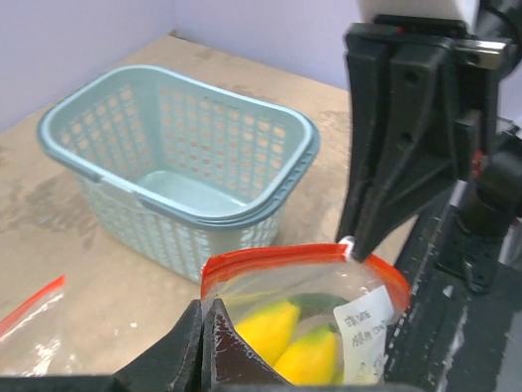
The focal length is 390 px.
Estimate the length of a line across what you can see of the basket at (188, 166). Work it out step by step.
Actual size ≈ 22.5 cm
Opposite edges: (125, 243), (205, 84)
Apparent size = √((205 - 125)² + (243 - 84)²) = 178 px
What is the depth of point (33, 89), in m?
0.727
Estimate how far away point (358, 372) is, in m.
0.213
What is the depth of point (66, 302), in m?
0.484
